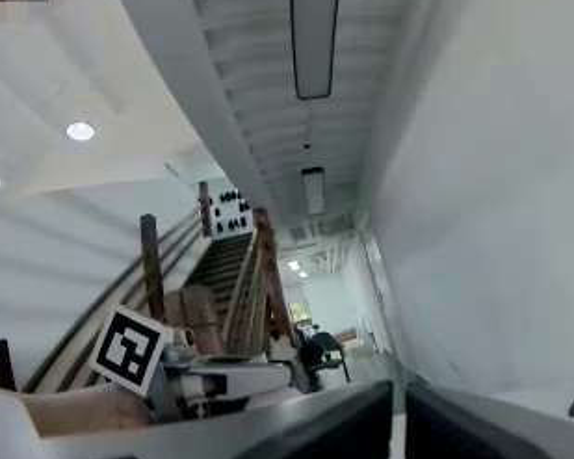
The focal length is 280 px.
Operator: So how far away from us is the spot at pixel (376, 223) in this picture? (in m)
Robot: about 3.16 metres
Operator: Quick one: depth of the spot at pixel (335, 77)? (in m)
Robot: about 1.94 metres
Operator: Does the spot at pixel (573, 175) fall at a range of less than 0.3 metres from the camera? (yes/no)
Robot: no
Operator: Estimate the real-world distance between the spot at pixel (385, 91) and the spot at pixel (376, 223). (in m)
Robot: about 1.59 metres
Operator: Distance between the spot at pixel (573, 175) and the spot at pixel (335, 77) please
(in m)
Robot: about 1.79 metres
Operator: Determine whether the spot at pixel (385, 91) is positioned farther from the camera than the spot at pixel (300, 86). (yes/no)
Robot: yes
